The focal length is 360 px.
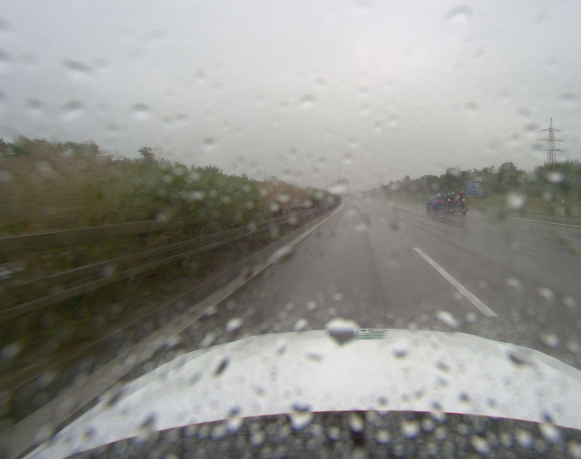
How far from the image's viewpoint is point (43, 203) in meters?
4.78

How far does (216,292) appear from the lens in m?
6.27

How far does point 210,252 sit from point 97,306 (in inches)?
99.8

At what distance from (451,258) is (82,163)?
7.22 meters

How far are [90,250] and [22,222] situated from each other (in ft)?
2.67

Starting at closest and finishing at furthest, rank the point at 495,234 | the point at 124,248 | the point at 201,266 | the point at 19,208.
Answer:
the point at 19,208 → the point at 124,248 → the point at 201,266 → the point at 495,234

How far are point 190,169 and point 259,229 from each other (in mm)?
3678

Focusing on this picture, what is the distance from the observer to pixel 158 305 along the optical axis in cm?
550

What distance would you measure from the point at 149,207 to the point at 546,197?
1466 inches

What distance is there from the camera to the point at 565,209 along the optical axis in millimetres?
25024

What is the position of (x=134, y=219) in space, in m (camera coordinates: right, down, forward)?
(-2.35, -0.19, 6.08)

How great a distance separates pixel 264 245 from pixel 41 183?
628 cm

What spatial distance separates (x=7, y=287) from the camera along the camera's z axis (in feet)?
12.7

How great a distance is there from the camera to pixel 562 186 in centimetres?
2921

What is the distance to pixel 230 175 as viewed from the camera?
994 cm

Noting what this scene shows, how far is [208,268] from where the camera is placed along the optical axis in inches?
298

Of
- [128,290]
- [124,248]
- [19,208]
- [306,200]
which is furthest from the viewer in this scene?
[306,200]

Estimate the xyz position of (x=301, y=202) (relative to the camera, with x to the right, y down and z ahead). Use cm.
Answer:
(84, -173, 2262)

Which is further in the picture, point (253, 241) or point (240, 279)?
point (253, 241)

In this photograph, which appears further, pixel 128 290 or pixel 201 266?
pixel 201 266

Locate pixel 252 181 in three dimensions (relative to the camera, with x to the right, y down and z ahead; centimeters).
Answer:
(-113, -155, 1172)

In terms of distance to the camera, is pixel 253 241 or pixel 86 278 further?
pixel 253 241

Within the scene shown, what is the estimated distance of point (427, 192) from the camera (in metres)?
47.8
